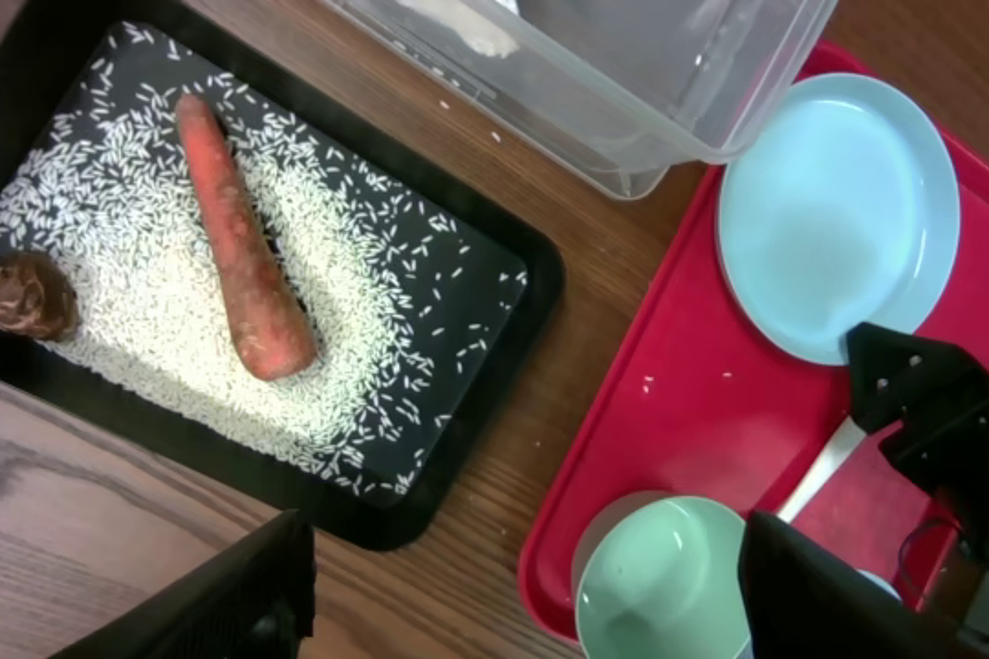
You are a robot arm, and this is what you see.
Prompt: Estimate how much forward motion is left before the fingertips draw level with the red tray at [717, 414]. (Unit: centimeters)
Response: 25.4 cm

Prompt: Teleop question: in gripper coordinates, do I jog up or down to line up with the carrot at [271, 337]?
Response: down

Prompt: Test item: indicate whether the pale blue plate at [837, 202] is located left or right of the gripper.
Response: right

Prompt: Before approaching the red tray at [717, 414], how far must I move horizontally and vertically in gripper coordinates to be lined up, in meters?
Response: right by 0.120 m, down by 0.147 m

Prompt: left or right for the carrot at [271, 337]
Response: left

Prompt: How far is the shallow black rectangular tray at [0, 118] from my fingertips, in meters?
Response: 0.321 m

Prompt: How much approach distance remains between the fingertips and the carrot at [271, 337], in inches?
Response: 7.2 in

